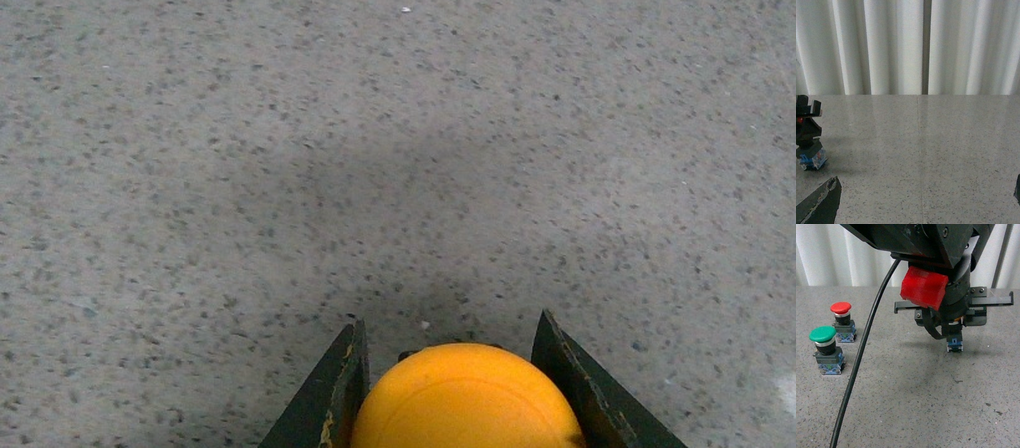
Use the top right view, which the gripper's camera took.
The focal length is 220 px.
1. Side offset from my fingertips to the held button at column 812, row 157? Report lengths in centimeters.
Looks like 14.6 centimeters left.
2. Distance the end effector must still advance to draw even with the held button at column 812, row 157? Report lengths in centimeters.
The held button at column 812, row 157: 18.5 centimeters.
